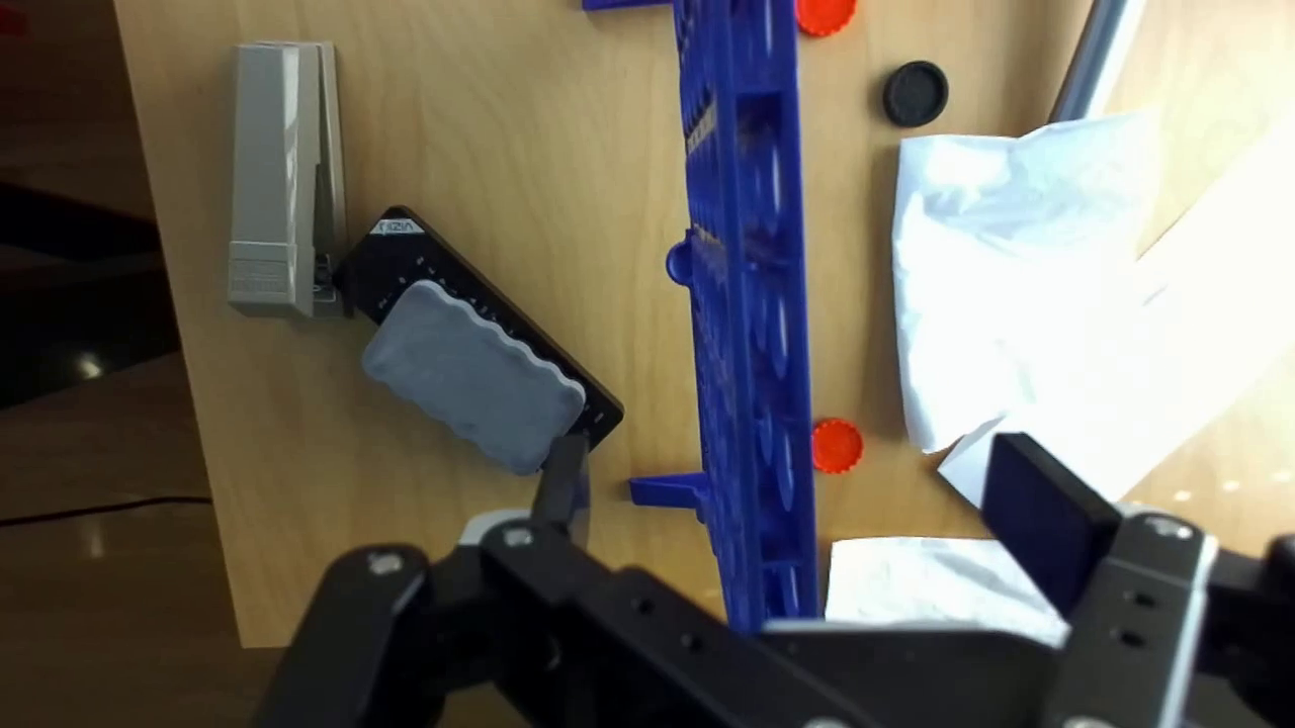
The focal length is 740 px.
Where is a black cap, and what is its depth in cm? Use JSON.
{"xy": [915, 94], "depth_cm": 36.1}
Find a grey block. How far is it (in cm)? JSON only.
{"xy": [442, 355], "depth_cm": 36.3}
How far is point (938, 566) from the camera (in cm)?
43.3
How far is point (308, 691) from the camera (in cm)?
8.4
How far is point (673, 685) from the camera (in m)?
0.078
